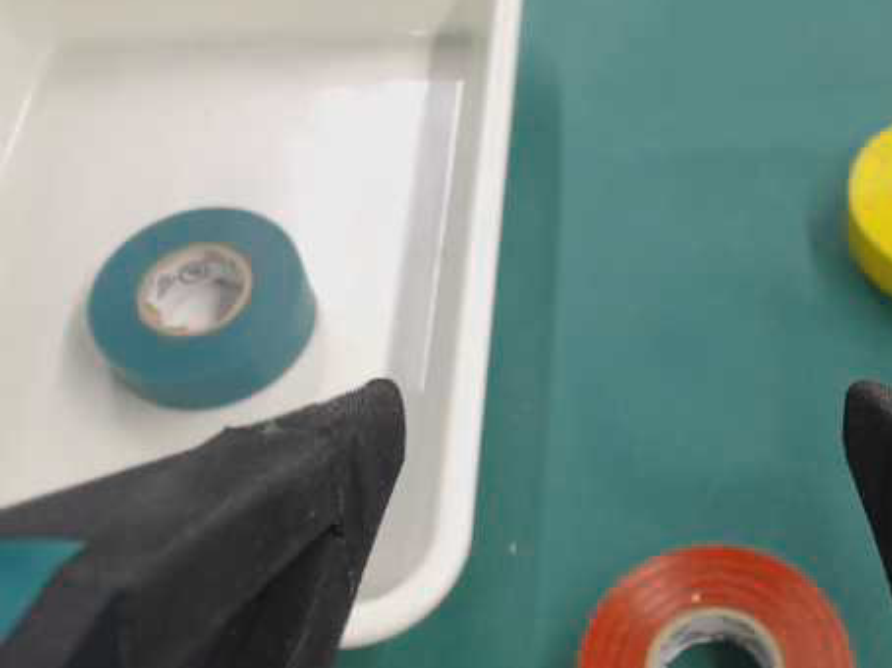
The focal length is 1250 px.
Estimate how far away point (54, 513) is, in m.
0.108
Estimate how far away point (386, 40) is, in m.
0.505
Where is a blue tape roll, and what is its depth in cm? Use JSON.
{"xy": [203, 303], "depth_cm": 43.0}
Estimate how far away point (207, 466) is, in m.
0.122
